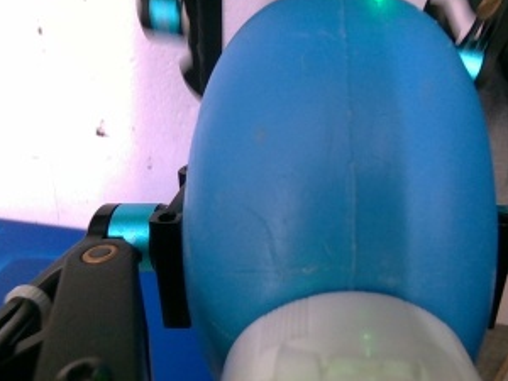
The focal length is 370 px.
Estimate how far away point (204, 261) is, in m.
0.07
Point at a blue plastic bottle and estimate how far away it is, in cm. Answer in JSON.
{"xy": [341, 202], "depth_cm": 6.3}
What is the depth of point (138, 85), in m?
0.26
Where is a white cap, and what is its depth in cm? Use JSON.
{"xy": [341, 336], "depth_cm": 5.3}
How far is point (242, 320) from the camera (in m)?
0.06
